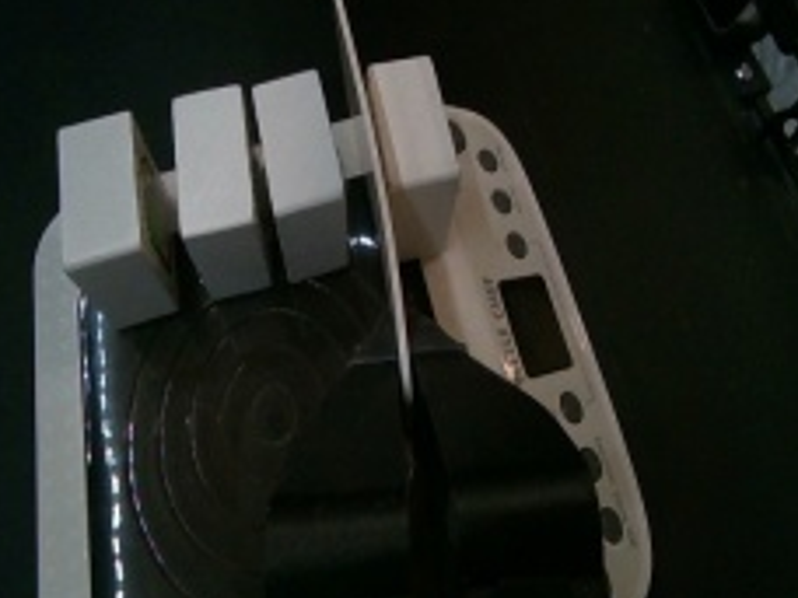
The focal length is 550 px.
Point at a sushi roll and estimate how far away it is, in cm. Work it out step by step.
Location: (215, 187)
Edges: (178, 199), (251, 188)
Size in pixels = √((251 − 178)² + (199 − 188)²) = 74 px
Physical size ≈ 2.3 cm
Distance = focal length × physical size ÷ size in pixels = 550 × 2.3 ÷ 74 = 17.1 cm
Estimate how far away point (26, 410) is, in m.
0.201
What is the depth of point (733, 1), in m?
0.275
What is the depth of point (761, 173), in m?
0.256
